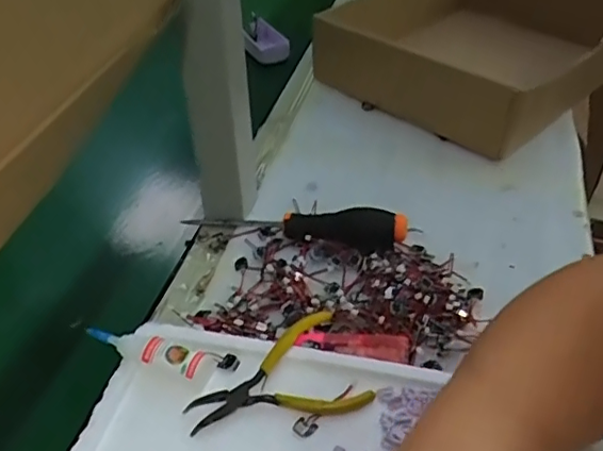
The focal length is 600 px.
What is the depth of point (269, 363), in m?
0.38
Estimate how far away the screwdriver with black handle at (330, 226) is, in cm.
50.8
